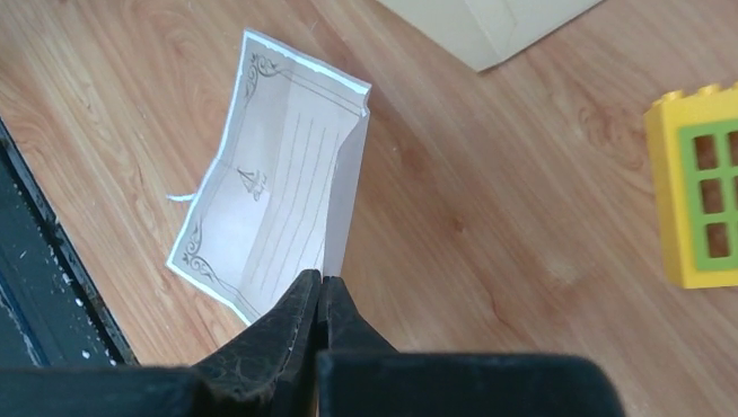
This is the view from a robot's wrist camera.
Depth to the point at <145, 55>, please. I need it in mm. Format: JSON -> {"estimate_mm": 371}
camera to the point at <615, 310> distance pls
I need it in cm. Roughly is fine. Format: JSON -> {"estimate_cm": 29}
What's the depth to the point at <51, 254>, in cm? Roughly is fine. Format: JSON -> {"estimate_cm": 39}
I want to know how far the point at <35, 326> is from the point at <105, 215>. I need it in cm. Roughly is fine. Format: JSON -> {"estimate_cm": 12}
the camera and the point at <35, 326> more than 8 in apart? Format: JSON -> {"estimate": true}
